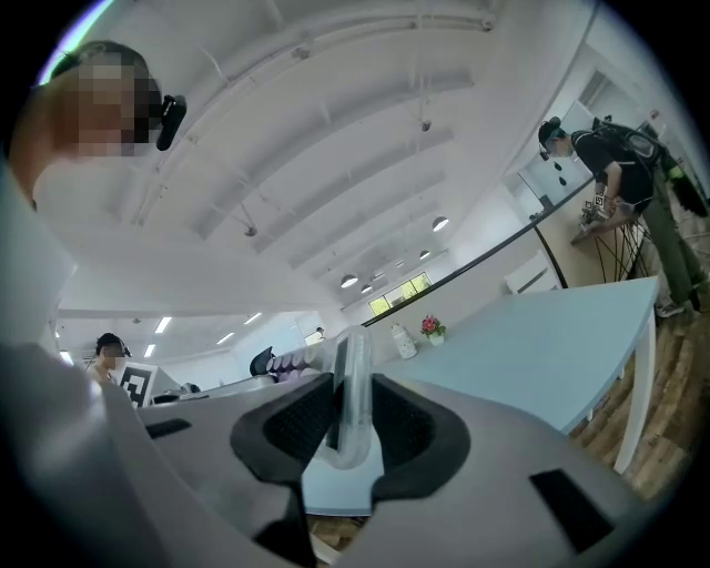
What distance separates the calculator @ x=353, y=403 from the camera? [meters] 0.092 meters
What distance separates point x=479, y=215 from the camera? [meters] 3.888 meters
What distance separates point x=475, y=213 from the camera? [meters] 4.018 meters
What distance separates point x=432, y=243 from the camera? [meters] 6.849 meters
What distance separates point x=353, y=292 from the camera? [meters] 7.108 meters
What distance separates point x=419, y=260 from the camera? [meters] 6.611 meters
